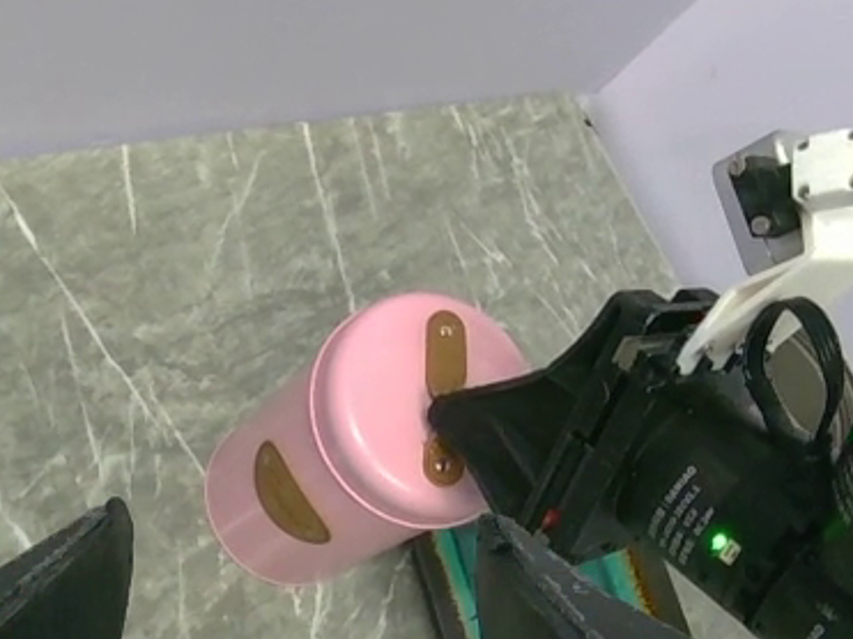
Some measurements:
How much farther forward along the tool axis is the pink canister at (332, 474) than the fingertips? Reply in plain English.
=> In the gripper's forward direction, the gap from the tips to the pink canister at (332, 474) measures 6.3 in.
